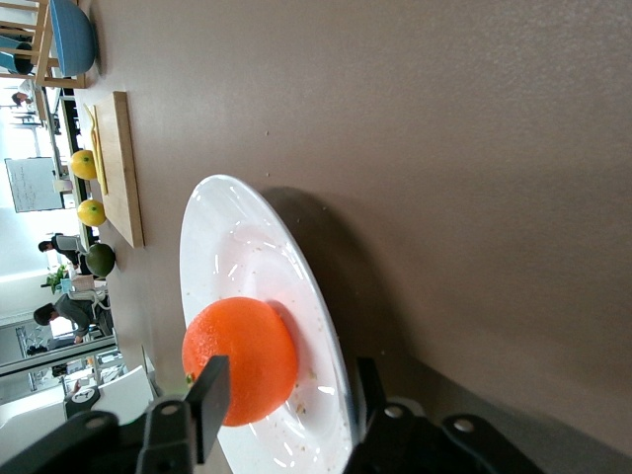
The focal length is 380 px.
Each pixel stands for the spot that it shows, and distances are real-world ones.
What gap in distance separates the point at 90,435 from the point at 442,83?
0.496ft

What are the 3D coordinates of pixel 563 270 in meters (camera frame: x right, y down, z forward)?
(0.069, 0.009, 0.107)

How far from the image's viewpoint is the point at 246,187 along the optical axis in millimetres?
186

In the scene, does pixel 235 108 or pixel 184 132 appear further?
pixel 184 132

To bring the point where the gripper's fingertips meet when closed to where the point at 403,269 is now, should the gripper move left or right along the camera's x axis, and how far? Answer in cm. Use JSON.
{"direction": "right", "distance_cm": 4.6}

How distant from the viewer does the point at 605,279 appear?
99 millimetres

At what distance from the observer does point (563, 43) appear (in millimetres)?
99

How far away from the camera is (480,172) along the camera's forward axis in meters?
0.124

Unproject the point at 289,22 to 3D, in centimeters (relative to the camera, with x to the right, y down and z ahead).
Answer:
(-1.5, -11.2, 19.7)

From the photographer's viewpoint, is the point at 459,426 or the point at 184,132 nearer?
the point at 459,426

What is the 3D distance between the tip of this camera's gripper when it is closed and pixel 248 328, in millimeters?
59

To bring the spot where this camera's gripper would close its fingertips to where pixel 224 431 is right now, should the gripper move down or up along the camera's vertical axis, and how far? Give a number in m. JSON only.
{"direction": "down", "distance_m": 0.091}

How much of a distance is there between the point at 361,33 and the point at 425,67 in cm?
3.8

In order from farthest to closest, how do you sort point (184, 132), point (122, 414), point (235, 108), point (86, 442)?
point (122, 414), point (184, 132), point (235, 108), point (86, 442)

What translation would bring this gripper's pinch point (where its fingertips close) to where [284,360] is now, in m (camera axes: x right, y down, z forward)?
(-0.009, 0.011, 0.056)

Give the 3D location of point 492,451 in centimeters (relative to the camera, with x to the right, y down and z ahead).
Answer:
(4.4, 5.4, 9.6)

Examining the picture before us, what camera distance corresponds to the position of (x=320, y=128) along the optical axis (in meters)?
0.189

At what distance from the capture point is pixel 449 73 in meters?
0.127

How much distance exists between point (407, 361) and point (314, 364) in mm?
71

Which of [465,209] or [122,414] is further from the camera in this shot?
[122,414]

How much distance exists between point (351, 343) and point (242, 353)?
0.059 meters

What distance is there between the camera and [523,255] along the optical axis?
0.116 m

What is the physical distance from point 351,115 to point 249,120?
0.103 meters

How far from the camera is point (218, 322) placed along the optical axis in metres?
0.216

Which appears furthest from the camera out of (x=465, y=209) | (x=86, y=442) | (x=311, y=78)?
(x=311, y=78)

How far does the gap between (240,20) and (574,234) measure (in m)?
0.227

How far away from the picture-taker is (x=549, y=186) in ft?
0.352
